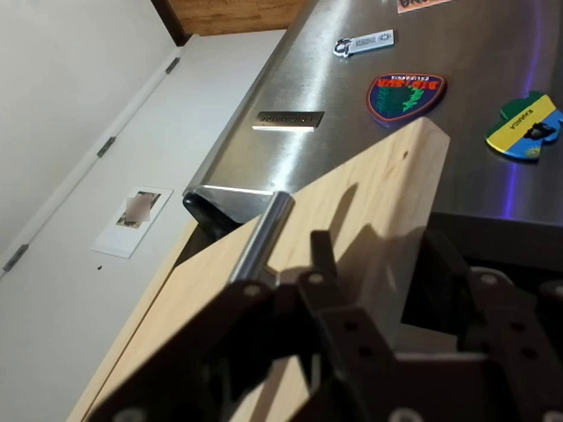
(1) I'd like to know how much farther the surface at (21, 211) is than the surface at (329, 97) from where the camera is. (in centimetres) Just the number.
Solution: 151
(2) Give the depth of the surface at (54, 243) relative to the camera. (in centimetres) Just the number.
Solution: 187
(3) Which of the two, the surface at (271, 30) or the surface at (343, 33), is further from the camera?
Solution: surface at (271, 30)
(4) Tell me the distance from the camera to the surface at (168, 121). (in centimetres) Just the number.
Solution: 221
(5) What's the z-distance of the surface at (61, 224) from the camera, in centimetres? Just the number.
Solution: 195
